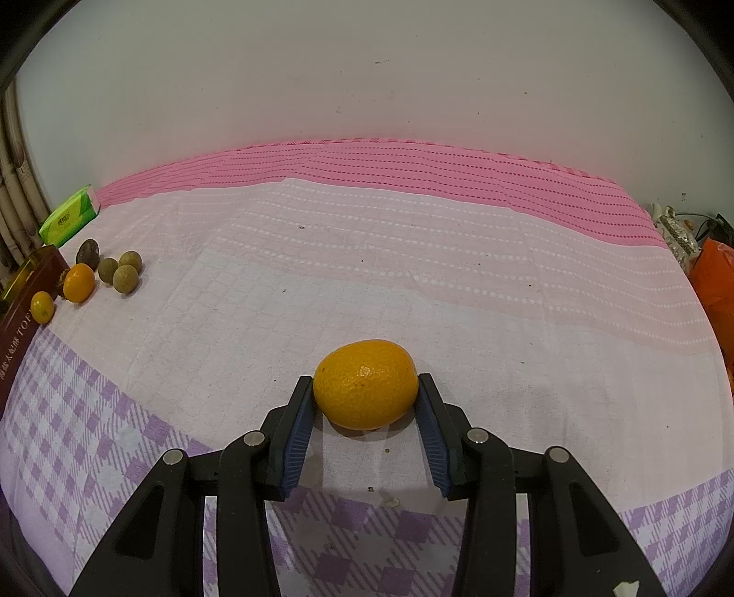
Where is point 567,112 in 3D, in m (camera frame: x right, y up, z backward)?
(0.274, 0.270, -0.236)

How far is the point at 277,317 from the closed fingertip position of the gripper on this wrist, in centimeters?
6.5

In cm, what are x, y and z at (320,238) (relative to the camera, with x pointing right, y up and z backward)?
(-3.2, 5.3, -19.9)

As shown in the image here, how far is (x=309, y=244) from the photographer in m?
0.19

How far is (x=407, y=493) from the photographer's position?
0.10 meters

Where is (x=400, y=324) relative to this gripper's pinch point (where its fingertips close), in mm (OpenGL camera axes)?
(18, 30, -20)

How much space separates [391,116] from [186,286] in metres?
0.33

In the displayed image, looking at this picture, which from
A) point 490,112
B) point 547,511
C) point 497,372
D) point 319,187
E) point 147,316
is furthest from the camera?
point 490,112

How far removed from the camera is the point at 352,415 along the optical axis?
3.88 inches

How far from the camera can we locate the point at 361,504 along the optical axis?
93 millimetres

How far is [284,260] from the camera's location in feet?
0.61

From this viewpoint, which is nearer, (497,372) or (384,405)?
(384,405)

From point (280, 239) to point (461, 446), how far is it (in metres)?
0.18

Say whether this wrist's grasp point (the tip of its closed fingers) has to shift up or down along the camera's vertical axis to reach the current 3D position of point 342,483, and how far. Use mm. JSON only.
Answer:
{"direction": "down", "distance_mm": 32}

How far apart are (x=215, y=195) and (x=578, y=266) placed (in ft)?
1.19

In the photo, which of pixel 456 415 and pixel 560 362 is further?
pixel 560 362

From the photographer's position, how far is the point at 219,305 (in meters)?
0.16

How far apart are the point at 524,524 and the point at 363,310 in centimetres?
13.6

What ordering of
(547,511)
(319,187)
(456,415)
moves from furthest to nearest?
(319,187), (456,415), (547,511)

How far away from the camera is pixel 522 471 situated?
63 millimetres

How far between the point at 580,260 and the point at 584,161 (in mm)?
244

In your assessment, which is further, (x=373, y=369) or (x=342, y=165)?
(x=342, y=165)

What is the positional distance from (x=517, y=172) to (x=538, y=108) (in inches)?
4.57

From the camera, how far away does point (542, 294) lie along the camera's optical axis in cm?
16.2

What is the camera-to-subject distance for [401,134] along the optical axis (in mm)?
337

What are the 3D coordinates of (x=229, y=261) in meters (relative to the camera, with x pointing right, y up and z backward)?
(-0.098, 0.036, -0.185)

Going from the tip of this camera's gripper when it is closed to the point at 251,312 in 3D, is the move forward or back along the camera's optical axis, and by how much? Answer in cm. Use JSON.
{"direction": "forward", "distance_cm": 2.7}
